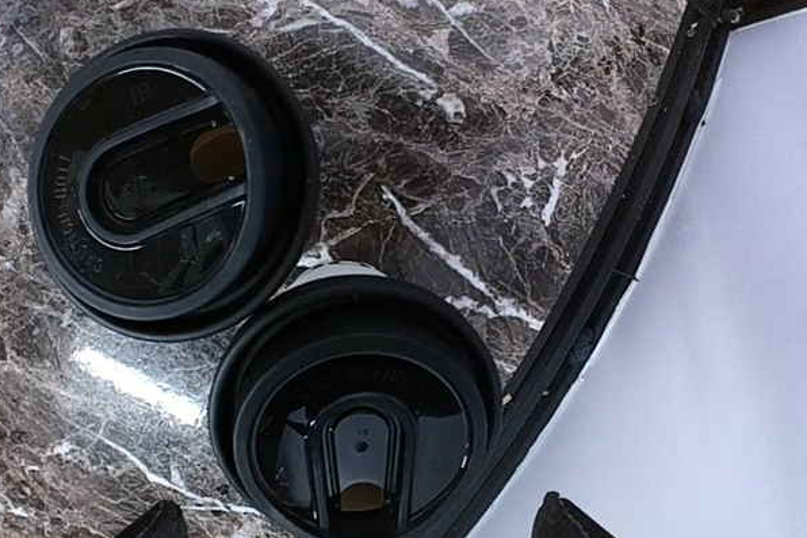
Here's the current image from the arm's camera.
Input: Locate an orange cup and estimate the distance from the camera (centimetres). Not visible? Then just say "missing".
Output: missing
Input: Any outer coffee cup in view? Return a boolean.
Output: true
